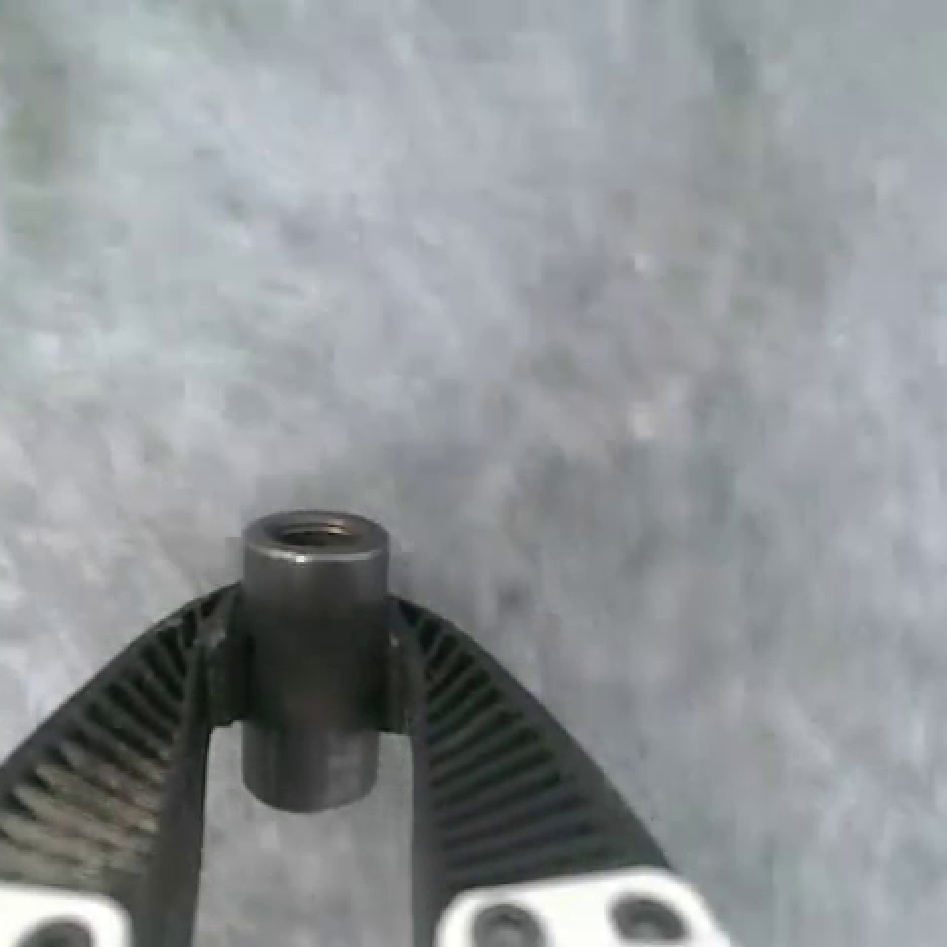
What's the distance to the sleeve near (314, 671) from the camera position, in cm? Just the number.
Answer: 11.2
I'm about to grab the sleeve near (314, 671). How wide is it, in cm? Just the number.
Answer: 1.9
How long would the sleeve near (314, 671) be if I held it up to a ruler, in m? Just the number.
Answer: 0.039
